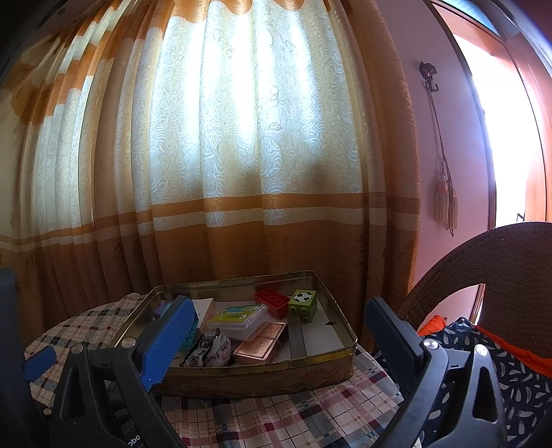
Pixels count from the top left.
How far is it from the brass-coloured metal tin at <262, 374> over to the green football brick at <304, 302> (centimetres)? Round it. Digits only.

13

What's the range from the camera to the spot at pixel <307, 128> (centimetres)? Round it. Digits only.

48

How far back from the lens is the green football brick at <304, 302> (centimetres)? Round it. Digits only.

28

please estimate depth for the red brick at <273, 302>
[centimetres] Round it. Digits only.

31

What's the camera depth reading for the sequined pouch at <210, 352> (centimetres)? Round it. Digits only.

19

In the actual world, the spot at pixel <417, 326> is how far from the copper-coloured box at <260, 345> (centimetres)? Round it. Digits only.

33

